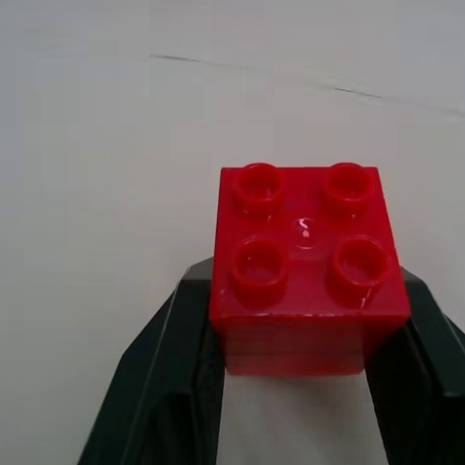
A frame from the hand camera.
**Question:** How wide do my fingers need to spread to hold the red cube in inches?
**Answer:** 1.3

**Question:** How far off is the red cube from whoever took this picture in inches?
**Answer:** 2.5

